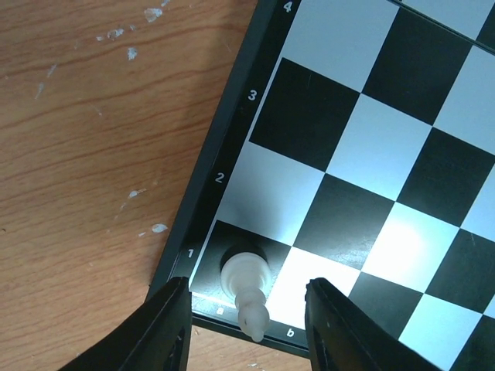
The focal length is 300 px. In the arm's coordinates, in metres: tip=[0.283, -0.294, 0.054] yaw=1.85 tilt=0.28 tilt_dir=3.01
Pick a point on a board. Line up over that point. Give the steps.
Board: pixel (346, 161)
Spot straight below the gripper: (249, 297)
Gap right in the image ≈ 0.039 m
Gap up in the image ≈ 0.040 m
Image right, in the arm's axes = (cos(yaw), sin(yaw)) = (cos(1.85), sin(1.85)) = (-0.276, 0.961)
Image up, in the arm's axes = (-sin(yaw), cos(yaw)) = (-0.961, -0.276)
Move = gap right × image right + gap up × image up = 0.039 × (-0.276, 0.961) + 0.040 × (-0.961, -0.276) = (-0.049, 0.026) m
Target = tip + move = (0.283, -0.294) + (-0.049, 0.026) = (0.234, -0.268) m
Distance to move = √((-0.049)² + 0.026²) = 0.055 m
Lined up to begin with (within 0.02 m)? 0.055 ≥ 0.02, so no
